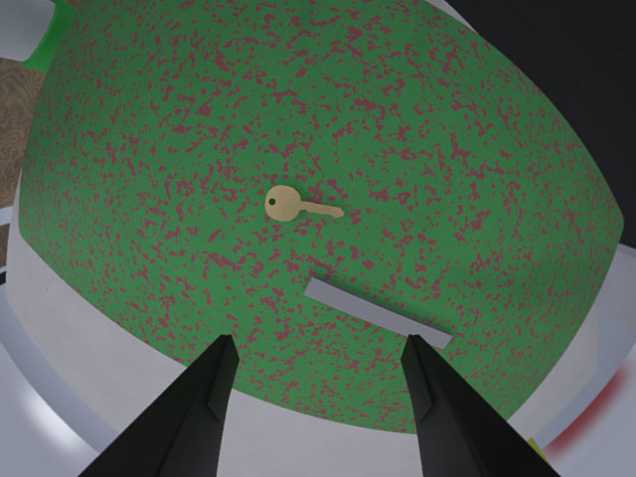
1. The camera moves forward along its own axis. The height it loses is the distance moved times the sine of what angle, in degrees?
76
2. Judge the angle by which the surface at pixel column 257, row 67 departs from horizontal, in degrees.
0
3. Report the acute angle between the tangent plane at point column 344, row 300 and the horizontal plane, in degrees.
0
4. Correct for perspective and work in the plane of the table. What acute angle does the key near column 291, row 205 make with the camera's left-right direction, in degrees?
10
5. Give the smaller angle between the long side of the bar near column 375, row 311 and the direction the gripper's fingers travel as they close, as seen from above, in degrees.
27
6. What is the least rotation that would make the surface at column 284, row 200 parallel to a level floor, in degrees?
0
